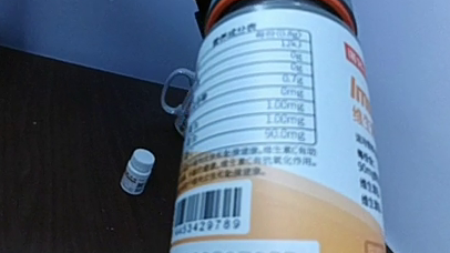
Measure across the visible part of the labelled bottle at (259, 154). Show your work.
True size ≈ 4.6 cm
Endpoints: (183, 154), (375, 154)
Size in the image = 375 - 183 = 192 px
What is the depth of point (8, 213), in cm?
32.5
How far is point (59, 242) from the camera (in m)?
0.339
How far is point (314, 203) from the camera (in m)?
0.070
